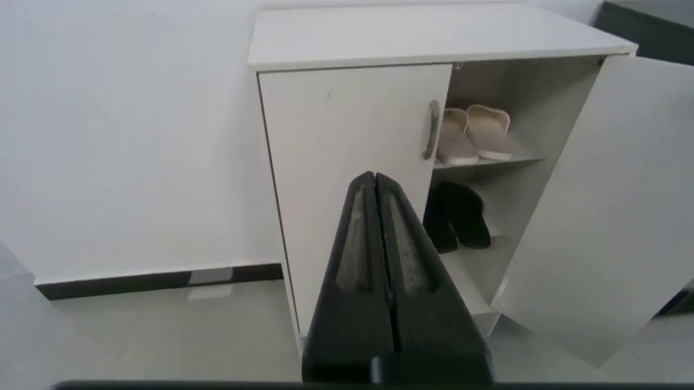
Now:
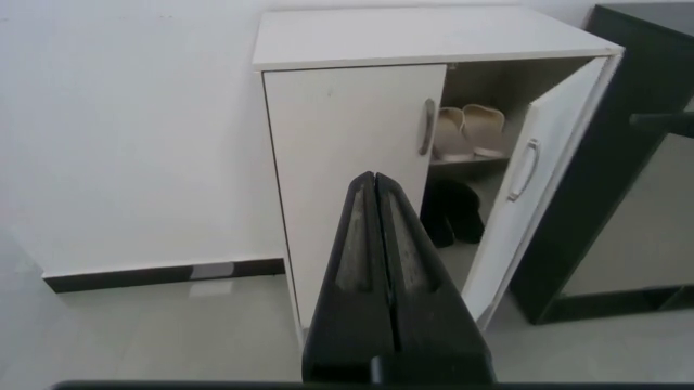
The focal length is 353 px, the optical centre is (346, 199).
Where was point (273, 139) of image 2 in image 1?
[270, 142]
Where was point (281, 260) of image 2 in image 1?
[279, 265]
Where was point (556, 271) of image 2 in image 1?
hidden
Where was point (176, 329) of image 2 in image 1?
[172, 337]
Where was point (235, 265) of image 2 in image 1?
[234, 271]
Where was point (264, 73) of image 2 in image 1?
[259, 73]
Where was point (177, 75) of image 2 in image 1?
[171, 76]
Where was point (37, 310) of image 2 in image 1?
[30, 317]
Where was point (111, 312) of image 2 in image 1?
[106, 319]
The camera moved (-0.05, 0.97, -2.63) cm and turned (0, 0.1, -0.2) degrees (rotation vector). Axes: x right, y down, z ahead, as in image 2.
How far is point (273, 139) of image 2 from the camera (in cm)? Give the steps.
Same point in image 1: (270, 142)
Lens distortion: small
Corrected for the turn = (270, 142) rotated by (0, -0.1, 0.2) degrees = (270, 142)
Disparity in x = 270 − 273 = -3 px, too small to triangulate
Depth by eye ≈ 54.6 cm
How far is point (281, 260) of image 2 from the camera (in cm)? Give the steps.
Same point in image 1: (279, 265)
Lens distortion: small
Corrected for the turn = (279, 265) rotated by (0, -0.1, 0.2) degrees = (278, 265)
Disparity in y = 265 − 260 = 5 px, too small to triangulate
Depth by eye ≈ 112.4 cm
